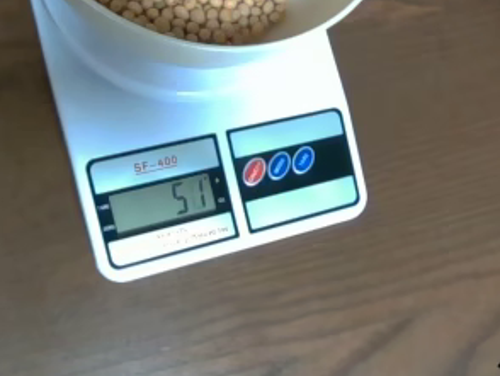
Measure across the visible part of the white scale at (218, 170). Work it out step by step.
Physical size: about 14.9 cm
Opposite edges: (62, 123), (332, 56)
Size in the image = sqrt((332 - 62)^2 + (123 - 56)^2) = 278 px
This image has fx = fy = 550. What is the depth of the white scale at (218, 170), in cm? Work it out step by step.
Distance = focal length * physical size / size in the image = 550 * 14.9 / 278 = 29.5 cm
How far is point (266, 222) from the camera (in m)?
0.294
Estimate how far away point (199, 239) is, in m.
0.283
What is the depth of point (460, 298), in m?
0.334
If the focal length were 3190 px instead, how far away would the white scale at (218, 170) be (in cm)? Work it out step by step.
Distance = focal length * physical size / size in the image = 3190 * 14.9 / 278 = 171.0 cm
